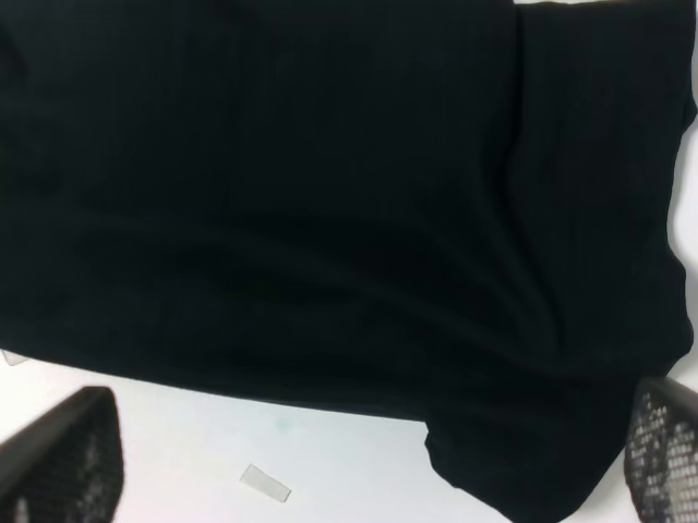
Distance of the black cloth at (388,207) from the gripper fingertips?
(1) 16 centimetres
(2) 25 centimetres
2
